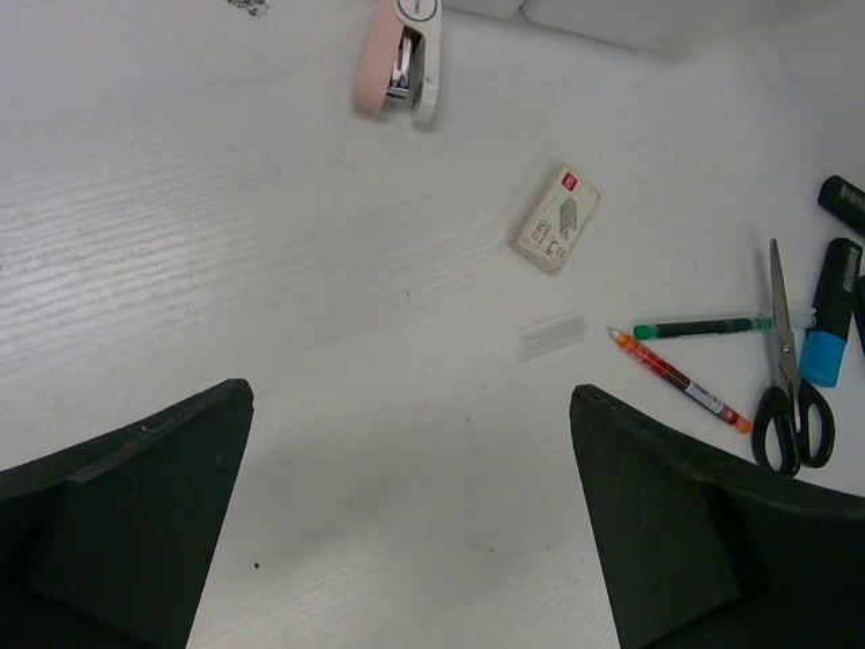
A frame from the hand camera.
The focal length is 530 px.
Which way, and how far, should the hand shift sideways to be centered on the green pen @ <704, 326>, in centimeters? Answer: right 17.8 cm
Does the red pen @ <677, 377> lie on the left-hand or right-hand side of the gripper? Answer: right
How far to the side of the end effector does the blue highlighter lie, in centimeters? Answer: right 27.4 cm
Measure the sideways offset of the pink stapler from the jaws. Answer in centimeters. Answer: left 0.9 cm
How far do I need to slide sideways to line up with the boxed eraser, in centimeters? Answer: right 7.6 cm
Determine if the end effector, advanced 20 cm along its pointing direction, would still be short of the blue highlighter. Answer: nope
